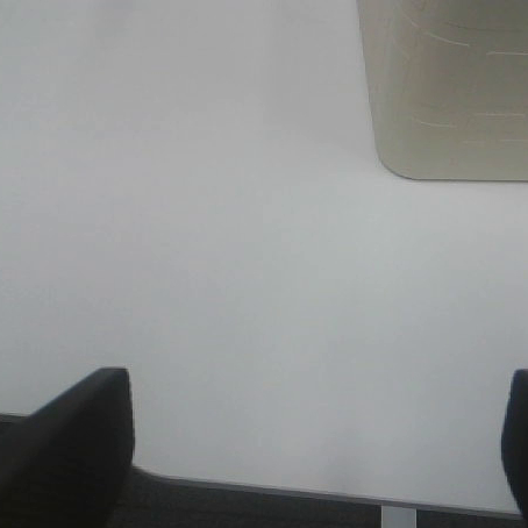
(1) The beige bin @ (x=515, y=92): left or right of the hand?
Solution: right
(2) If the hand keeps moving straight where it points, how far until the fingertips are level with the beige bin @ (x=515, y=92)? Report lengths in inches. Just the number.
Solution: 11.0
